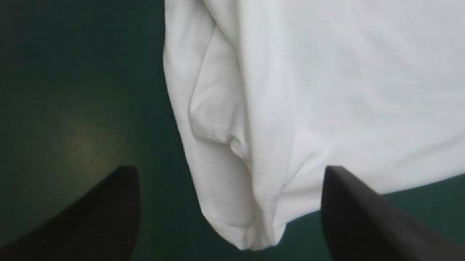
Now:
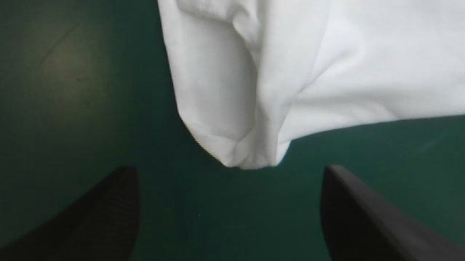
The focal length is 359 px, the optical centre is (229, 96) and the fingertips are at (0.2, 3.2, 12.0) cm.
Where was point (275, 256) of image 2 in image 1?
out of view
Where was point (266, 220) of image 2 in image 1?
out of view
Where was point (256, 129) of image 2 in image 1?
[257, 219]
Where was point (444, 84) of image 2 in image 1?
[387, 169]
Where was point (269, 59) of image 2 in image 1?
[257, 170]
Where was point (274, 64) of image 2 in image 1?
[261, 172]
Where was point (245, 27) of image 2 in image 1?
[239, 149]
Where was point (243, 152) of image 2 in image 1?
[251, 237]
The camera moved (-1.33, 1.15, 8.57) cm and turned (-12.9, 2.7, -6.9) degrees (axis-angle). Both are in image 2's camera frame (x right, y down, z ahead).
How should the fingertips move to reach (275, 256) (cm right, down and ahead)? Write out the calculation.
Match in image 1: out of view, so can't triangulate
Estimated depth ≈ 22.4 cm
Right of the camera = (x - centre x) * depth / focal length = (275 - 229) * 22.4 / 359 = 2.9 cm
Down from the camera = (y - centre y) * depth / focal length = (256 - 96) * 22.4 / 359 = 10.0 cm
Offset = (right, down, depth) - fingertips = (2.9, 10.0, 22.4) - (0.2, 3.2, 12.0) = (2.7, 6.8, 10.4) cm
Between the fingers? no
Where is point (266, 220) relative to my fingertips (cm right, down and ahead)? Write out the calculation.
Match in image 1: out of view, so can't triangulate
Estimated depth ≈ 21.7 cm
Right of the camera = (x - centre x) * depth / focal length = (266 - 229) * 21.7 / 359 = 2.2 cm
Down from the camera = (y - centre y) * depth / focal length = (220 - 96) * 21.7 / 359 = 7.5 cm
Offset = (right, down, depth) - fingertips = (2.2, 7.5, 21.7) - (0.2, 3.2, 12.0) = (2.0, 4.3, 9.7) cm
Between the fingers? no
